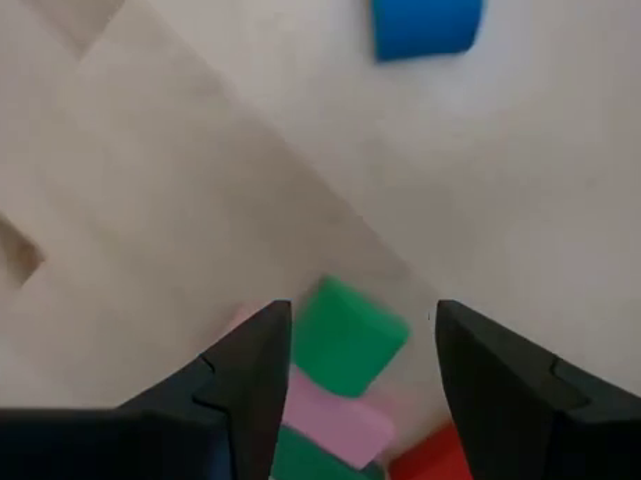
Prompt: What's the move from fingertips to the pink block near x=335, y=420, per gripper axis?
Response: left by 6 mm / down by 73 mm / forward by 46 mm

Prompt: how much to nudge the hand left or right for the green block near x=346, y=336
Response: left by 2 mm

Prompt: I need the approach-axis distance from the fingertips to the green block near x=346, y=336.
Response: 43 mm

